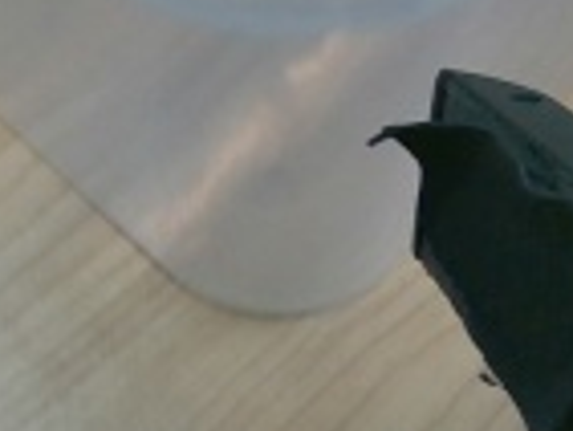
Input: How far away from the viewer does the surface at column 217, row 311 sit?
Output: 7.0 in
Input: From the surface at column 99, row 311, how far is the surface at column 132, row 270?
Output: 0.4 in
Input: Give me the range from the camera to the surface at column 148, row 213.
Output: 6.7 in
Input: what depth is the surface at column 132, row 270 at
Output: 7.1 in
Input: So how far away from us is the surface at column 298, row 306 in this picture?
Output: 7.0 in
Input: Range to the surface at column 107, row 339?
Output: 6.8 in
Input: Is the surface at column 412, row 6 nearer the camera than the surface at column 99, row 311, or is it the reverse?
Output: the surface at column 412, row 6
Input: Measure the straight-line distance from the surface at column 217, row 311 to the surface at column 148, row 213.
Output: 1.0 in
